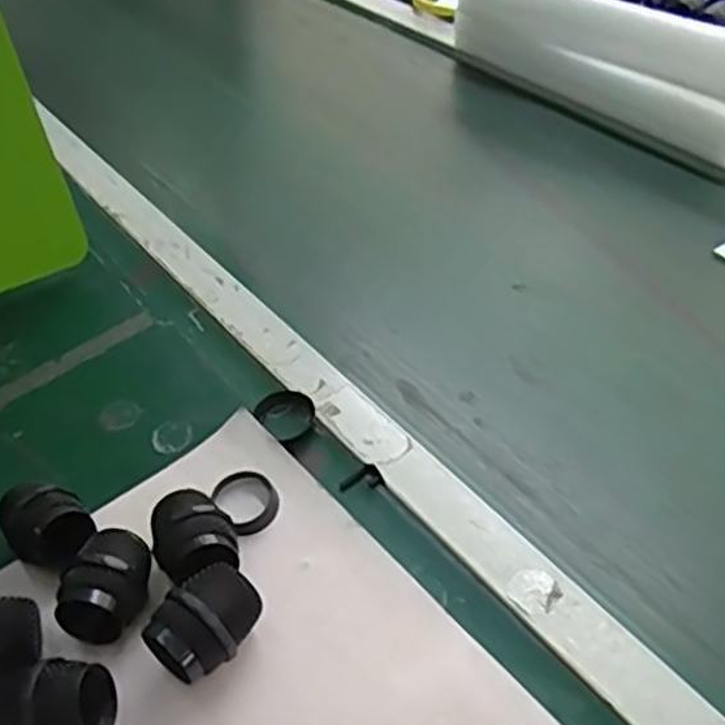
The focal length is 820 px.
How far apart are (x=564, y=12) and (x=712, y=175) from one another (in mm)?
224

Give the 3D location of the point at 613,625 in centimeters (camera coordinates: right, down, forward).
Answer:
(13.6, 14.4, 44.6)

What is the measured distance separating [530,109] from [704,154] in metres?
0.23

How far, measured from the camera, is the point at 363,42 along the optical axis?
1.08m

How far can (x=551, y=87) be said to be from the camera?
35.19 inches

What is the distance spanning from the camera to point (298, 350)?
61.8cm

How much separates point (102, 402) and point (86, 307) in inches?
4.72

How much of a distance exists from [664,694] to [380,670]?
0.14 meters

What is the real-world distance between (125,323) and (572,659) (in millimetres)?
424

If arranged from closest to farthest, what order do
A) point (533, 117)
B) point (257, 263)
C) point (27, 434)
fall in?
point (27, 434)
point (257, 263)
point (533, 117)

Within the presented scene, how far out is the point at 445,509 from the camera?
19.90 inches

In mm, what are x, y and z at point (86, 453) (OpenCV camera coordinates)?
(-191, 64, 551)

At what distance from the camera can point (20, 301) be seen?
27.38 inches

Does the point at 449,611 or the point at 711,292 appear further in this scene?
the point at 711,292

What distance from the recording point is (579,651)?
0.43 meters

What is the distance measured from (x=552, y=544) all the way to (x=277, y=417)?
0.20 meters

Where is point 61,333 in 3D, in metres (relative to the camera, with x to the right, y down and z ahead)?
(-0.244, -0.022, 0.653)

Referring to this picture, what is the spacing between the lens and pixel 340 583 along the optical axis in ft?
1.54

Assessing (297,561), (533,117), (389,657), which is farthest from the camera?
(533,117)

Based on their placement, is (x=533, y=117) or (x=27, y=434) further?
(x=533, y=117)

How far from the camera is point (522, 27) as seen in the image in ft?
2.90

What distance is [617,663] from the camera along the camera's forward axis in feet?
1.41

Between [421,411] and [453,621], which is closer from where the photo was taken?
[453,621]
